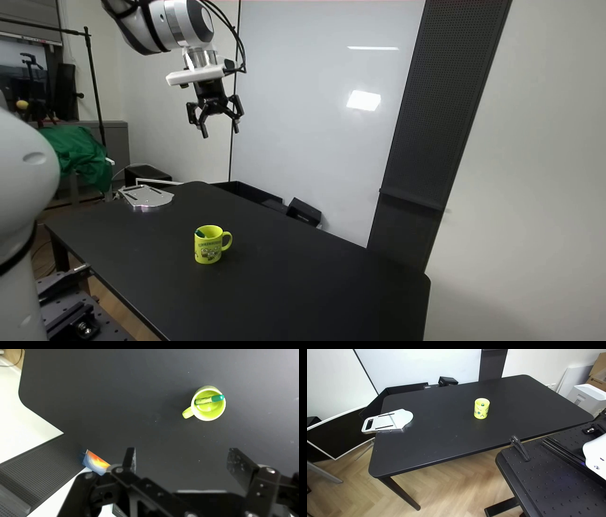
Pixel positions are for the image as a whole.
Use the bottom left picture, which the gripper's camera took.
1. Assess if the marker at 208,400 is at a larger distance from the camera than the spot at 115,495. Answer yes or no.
yes
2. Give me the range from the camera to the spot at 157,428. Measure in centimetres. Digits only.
62
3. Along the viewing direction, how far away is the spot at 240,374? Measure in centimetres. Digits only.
49
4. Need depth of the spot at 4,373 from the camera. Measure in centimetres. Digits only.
151
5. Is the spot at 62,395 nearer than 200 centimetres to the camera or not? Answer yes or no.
yes
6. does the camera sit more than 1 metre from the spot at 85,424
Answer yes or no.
no
